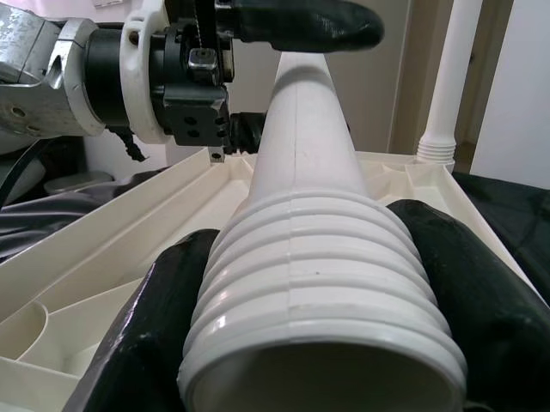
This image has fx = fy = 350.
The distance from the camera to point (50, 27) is 15 centimetres.
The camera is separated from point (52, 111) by 16 centimetres.
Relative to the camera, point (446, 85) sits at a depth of 43 centimetres.
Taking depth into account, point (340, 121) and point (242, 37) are 6 centimetres apart.
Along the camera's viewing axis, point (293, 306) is 5 centimetres out.
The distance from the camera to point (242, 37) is 15 centimetres.
